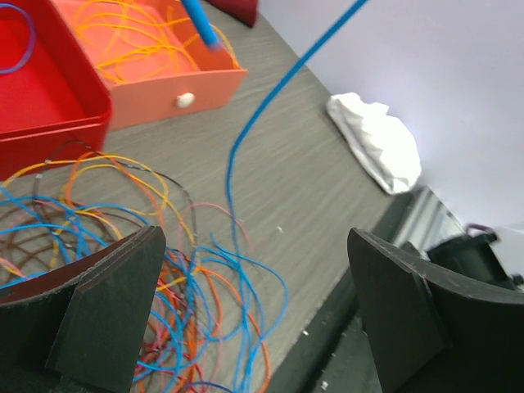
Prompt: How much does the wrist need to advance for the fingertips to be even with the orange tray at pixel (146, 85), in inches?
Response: 8.0

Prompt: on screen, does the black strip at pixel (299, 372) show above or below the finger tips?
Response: below

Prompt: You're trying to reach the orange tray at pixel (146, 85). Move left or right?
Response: left

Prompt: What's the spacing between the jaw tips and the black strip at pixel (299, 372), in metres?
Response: 0.240

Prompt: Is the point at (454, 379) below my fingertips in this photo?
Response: yes

